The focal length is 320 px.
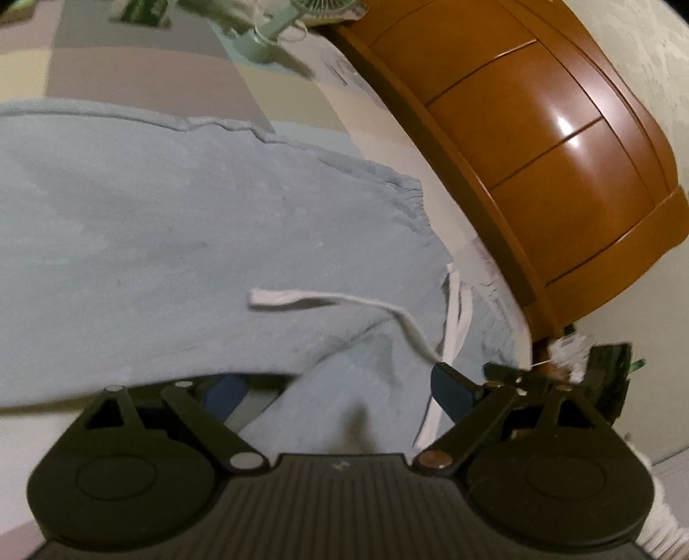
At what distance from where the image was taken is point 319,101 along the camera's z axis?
1.521ft

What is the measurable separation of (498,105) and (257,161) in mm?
621

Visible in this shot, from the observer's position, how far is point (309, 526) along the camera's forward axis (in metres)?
0.043

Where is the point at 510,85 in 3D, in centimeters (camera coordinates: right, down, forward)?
(39.5, -47.9, 55.4)

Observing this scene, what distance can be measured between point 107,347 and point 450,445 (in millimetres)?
146

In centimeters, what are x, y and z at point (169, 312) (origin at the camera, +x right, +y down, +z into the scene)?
(-9.1, 1.1, 15.2)

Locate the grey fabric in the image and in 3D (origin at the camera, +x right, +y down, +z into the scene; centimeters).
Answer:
(172,224), at (-10.5, -4.2, 17.8)

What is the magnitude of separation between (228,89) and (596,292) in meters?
0.814

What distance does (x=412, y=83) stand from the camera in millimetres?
645

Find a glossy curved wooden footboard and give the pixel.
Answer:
(538, 142)

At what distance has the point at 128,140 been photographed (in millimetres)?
171

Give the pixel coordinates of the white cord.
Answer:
(293, 297)

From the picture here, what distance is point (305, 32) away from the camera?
0.649 metres

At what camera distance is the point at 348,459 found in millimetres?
61

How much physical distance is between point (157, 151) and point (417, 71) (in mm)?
698

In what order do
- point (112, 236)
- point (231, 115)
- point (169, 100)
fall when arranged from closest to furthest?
point (112, 236), point (169, 100), point (231, 115)

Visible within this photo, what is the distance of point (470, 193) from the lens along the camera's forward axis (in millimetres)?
652

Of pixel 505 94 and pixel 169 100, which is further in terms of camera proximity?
pixel 505 94

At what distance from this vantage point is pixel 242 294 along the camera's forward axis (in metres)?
0.190

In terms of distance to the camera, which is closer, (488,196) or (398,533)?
(398,533)
